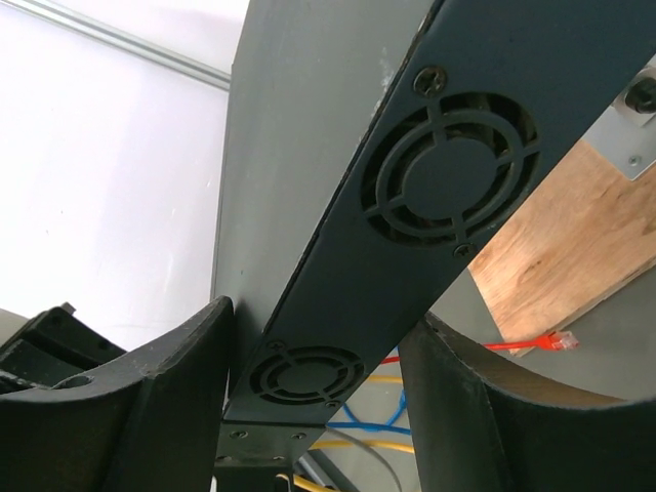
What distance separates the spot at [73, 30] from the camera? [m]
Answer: The depth of the spot at [73, 30] is 0.806 metres.
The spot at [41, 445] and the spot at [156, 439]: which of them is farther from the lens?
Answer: Ranking the spot at [41, 445] and the spot at [156, 439] by depth, the farther comes out as the spot at [156, 439].
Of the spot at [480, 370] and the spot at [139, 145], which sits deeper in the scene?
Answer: Of the spot at [480, 370] and the spot at [139, 145], the one farther from the camera is the spot at [139, 145].
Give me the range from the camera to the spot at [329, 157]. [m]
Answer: The camera depth at the spot at [329, 157] is 0.087 metres.
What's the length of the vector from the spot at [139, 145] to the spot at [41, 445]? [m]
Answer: Between the spot at [139, 145] and the spot at [41, 445], the distance is 0.925 metres.
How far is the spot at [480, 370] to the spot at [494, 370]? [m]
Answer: The spot at [480, 370] and the spot at [494, 370] are 0.003 metres apart.
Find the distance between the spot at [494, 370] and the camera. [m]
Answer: The spot at [494, 370] appears at a camera distance of 0.082 metres.
